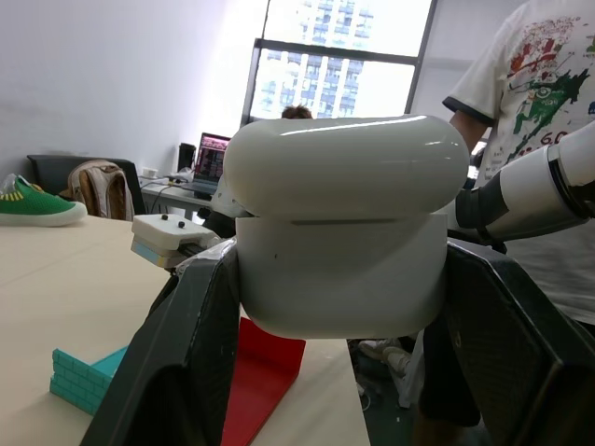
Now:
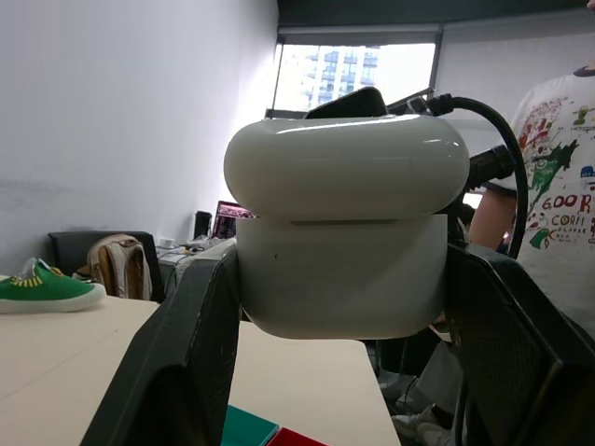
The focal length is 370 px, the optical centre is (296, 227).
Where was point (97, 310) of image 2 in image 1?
[78, 227]
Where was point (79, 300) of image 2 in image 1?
[60, 217]
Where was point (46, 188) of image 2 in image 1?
[21, 108]
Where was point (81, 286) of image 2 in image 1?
[62, 204]
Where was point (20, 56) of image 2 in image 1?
out of view
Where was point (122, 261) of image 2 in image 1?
[104, 186]
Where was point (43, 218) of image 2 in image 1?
[20, 139]
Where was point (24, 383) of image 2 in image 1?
[11, 279]
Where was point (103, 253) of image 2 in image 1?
[84, 177]
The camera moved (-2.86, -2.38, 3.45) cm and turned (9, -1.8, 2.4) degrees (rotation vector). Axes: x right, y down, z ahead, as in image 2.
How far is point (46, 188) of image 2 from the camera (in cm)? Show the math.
In image 1: (21, 108)
Lens distortion: small
Corrected for the turn = (21, 108) rotated by (-9, 1.8, -2.4) degrees = (44, 182)
Shift in y = 182 - 188 = -6 px, too small to triangulate
Depth by eye ~ 97.6 cm
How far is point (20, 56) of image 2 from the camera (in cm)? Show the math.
In image 1: out of view, so can't triangulate
Depth by eye ~ 86.3 cm
